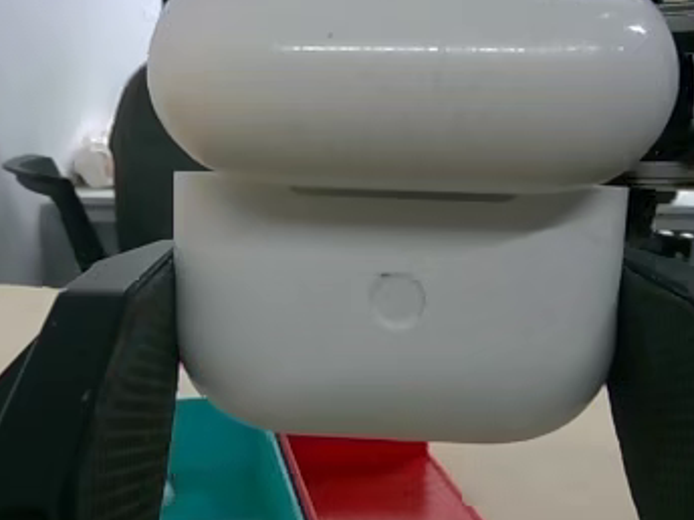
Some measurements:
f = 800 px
**Taking depth into account, what's the distance between pixel (212, 55) and the white case located at (402, 226)?
Options: 0.015m | 0.027m**
0.027m

**Which is farther from the spot the photo was taken from, pixel (370, 192) or pixel (456, 474)?
Options: pixel (370, 192) | pixel (456, 474)**
pixel (456, 474)

**For the log: distance between pixel (358, 365) and pixel (456, 474)?
Options: 0.593m | 0.327m | 0.180m**
0.327m

**What's the depth to pixel (505, 77)?
Options: 0.182m | 0.116m | 0.074m**
0.074m

**How much distance separates the camera from the white case located at (402, 226)?
Options: 0.087m | 0.167m | 0.321m**
0.087m

